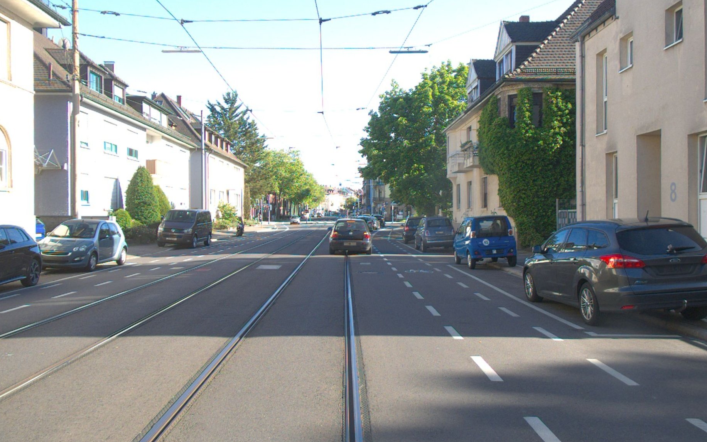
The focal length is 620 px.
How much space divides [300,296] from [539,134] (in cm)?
1685

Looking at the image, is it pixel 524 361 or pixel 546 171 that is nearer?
pixel 524 361

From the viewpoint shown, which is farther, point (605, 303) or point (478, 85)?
point (478, 85)

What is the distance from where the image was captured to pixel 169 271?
17.8 m

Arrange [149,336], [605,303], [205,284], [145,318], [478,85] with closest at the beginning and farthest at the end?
1. [149,336]
2. [605,303]
3. [145,318]
4. [205,284]
5. [478,85]

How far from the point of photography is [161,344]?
757 cm

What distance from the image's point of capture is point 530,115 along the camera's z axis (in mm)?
25775

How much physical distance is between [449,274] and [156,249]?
19.5m

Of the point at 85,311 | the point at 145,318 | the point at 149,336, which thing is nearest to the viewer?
the point at 149,336

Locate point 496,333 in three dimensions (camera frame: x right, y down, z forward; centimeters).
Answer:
(192, 144, 837)

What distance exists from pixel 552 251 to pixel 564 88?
17258 mm

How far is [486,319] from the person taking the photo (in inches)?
373

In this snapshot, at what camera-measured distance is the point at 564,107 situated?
25.8m

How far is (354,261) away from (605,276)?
1276cm

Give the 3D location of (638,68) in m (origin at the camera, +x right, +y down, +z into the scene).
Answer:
(6.89, -3.50, 14.90)

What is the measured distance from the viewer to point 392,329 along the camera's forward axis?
8.45 metres

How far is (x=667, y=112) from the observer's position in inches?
534

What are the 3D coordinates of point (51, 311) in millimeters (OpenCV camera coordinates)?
(-5123, 1457, 10650)

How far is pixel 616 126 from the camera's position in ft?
53.1

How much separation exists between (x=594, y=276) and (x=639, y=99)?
7.75 meters

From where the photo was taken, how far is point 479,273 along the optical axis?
56.1 ft

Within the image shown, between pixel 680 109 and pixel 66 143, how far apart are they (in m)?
26.6

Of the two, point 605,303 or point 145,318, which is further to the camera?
point 145,318
